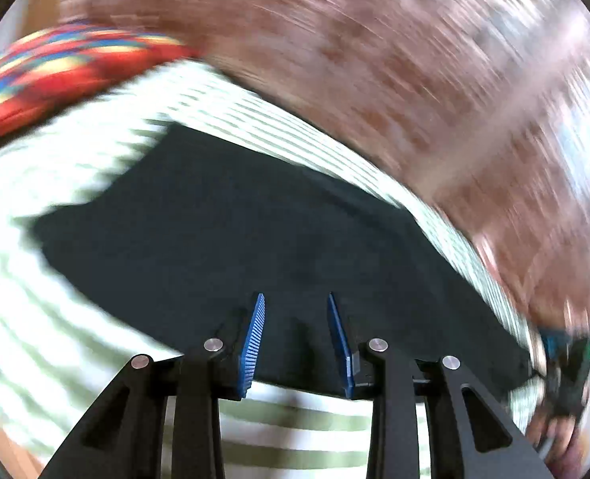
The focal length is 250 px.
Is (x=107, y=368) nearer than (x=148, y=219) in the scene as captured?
Yes

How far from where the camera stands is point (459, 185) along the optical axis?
1.628 ft

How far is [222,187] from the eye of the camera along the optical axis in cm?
20.1

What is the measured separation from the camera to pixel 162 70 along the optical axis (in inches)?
11.90

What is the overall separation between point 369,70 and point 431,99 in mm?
132

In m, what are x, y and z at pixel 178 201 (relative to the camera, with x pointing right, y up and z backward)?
(-0.088, 0.029, -0.170)

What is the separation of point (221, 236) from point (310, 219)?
3.50 inches

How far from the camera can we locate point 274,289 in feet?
0.54

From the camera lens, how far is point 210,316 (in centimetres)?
13.1

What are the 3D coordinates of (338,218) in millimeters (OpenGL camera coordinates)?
(45, 22, -250)

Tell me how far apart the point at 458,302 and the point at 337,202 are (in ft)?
0.77

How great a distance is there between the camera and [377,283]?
22.3 cm

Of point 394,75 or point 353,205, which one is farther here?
point 394,75

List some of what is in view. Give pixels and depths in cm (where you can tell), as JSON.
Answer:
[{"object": "green-and-white checked sheet", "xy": [37, 331]}, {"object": "black pants", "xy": [256, 232], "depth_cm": 19.0}]

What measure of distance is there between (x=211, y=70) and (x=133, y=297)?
0.48 meters

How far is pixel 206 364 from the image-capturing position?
0.208 feet

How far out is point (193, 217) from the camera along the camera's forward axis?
16.9cm

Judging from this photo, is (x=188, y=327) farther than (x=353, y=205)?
No
